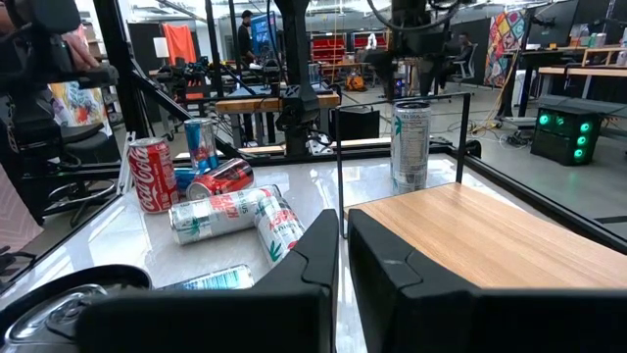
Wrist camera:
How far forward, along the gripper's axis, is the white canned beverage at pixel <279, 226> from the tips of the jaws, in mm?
I'd say 225 mm.
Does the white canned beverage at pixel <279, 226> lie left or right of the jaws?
Left, I think.
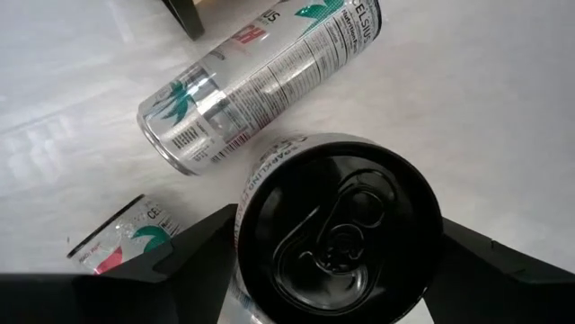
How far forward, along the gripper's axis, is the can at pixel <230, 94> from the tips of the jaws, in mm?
I'd say 71 mm.
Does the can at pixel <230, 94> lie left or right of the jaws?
Left, I think.
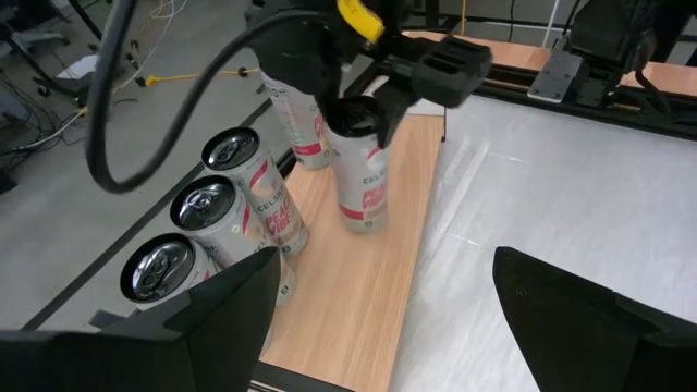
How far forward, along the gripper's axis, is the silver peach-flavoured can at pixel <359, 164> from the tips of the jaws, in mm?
I'd say 215 mm.
